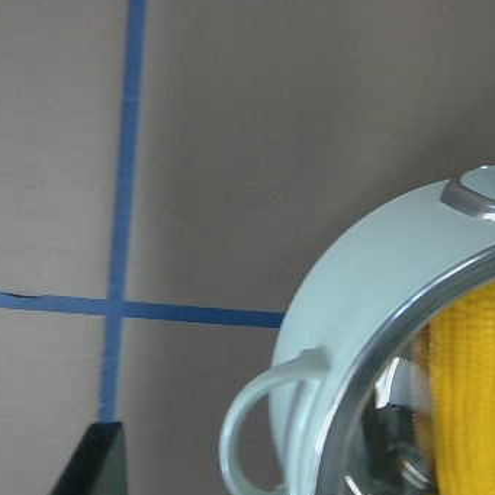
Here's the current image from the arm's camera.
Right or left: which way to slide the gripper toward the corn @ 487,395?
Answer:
Right.
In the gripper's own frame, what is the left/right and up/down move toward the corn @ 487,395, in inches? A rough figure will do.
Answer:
4 in right; 2 in down.
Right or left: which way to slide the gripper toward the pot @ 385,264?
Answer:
Right.
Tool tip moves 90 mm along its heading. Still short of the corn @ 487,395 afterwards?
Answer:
Yes.
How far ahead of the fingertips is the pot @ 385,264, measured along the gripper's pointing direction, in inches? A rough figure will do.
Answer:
~5 in.
